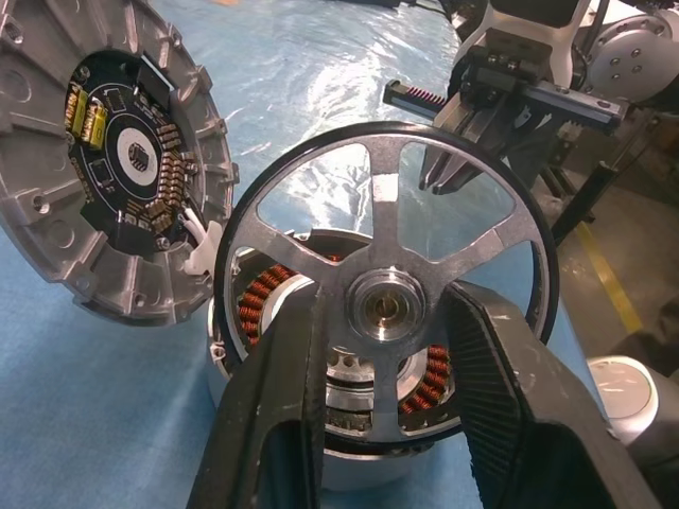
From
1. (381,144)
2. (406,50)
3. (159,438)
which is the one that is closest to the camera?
(381,144)

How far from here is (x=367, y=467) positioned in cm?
10.8

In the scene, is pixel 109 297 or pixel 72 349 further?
pixel 72 349

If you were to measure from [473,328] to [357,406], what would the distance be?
5.5cm

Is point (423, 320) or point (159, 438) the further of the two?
point (159, 438)

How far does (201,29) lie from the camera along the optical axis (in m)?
0.432

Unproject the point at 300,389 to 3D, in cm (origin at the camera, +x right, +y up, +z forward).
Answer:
(-0.6, -1.9, 6.2)

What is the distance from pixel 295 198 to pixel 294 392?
20.0cm

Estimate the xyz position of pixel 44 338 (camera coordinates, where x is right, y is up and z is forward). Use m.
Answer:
(-0.106, -0.028, 0.149)

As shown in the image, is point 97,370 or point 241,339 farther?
point 97,370

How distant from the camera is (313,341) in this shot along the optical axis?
7.2 centimetres

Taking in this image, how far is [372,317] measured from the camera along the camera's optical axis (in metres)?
0.093

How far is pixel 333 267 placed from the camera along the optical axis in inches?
3.59

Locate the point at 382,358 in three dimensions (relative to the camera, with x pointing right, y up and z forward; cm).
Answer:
(1.0, -2.2, 9.5)

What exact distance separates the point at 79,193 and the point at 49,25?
0.034 meters

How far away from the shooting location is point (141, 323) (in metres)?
0.101

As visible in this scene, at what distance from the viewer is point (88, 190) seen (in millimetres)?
94

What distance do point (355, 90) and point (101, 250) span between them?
36.3 cm

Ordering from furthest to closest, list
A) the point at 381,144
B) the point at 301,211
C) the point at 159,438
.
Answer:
the point at 301,211, the point at 159,438, the point at 381,144

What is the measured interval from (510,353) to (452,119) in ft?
0.500

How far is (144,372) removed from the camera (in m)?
0.149

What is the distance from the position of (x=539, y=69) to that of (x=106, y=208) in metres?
0.185

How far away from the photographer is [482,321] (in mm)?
75
